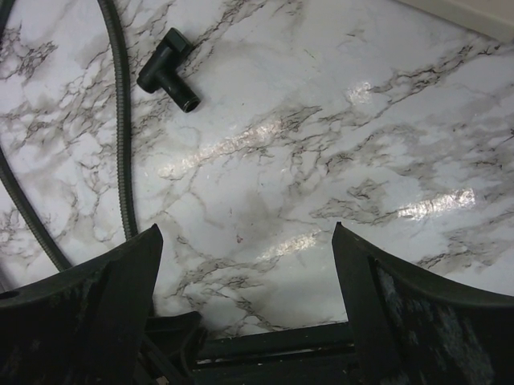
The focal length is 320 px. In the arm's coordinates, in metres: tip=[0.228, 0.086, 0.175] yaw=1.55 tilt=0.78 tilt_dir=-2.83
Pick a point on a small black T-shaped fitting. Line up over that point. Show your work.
Small black T-shaped fitting: pixel (157, 74)
Going straight down, the gripper lands at: (304, 190)
Offset right in the image ≈ -0.138 m
Offset up in the image ≈ 0.114 m
Image right, in the arm's axes = (cos(yaw), sin(yaw)) = (cos(1.55), sin(1.55)) = (0.021, 1.000)
Image up, in the arm's axes = (-sin(yaw), cos(yaw)) = (-1.000, 0.021)
Move = offset right × image right + offset up × image up = -0.138 × (0.021, 1.000) + 0.114 × (-1.000, 0.021) = (-0.117, -0.136) m
Target = tip + move = (0.228, 0.086) + (-0.117, -0.136) = (0.111, -0.050) m
Distance to move = √((-0.117)² + (-0.136)²) = 0.179 m
Already lined up (within 0.02 m)? 0.179 ≥ 0.02, so no
